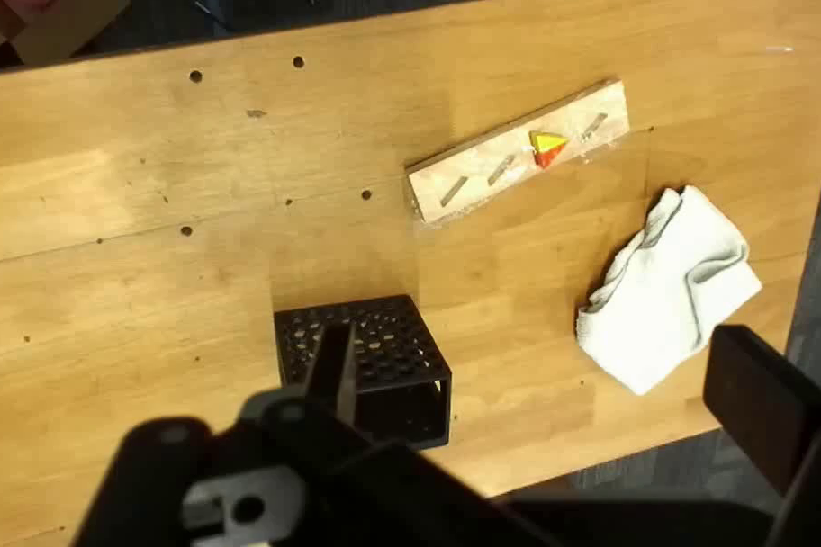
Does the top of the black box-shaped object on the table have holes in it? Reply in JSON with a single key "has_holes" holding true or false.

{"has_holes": true}

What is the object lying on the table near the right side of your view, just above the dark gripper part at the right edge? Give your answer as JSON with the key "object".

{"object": "folded white cloth"}

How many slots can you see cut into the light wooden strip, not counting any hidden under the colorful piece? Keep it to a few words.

Three slots

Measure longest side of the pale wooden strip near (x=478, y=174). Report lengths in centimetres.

21.7 cm

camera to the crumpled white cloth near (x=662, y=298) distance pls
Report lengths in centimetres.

73.6 cm

